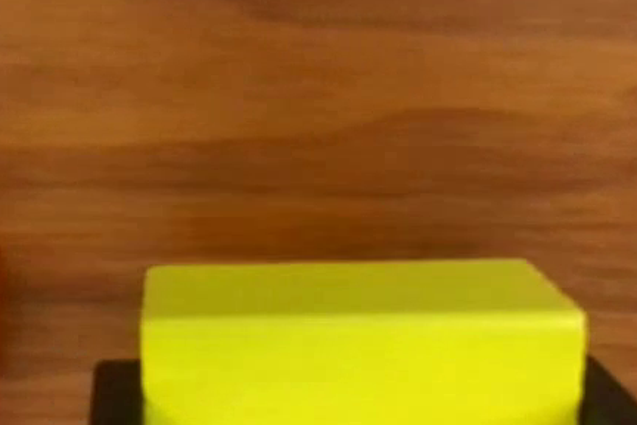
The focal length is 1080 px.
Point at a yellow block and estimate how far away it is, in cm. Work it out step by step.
Pixel: (359, 382)
Endpoints: (143, 386), (581, 381)
Span in pixels = sqrt((581 - 143)^2 + (386 - 381)^2) = 438 px
Physical span ≈ 6.0 cm
Depth = focal length * physical span / span in pixels = 1080 * 6.0 / 438 = 14.8 cm
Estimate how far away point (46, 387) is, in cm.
21.2
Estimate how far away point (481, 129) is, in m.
0.190
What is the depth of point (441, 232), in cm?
19.7
